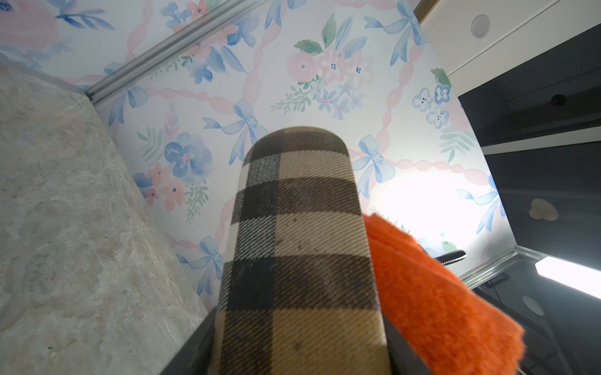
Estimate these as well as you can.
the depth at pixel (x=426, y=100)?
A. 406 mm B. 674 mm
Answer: B. 674 mm
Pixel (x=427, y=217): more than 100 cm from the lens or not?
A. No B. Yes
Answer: A. No
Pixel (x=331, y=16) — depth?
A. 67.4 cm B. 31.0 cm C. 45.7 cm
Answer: A. 67.4 cm
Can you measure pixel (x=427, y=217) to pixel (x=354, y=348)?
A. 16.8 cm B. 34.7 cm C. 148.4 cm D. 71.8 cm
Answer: D. 71.8 cm
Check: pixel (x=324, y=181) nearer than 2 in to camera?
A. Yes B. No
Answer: B. No
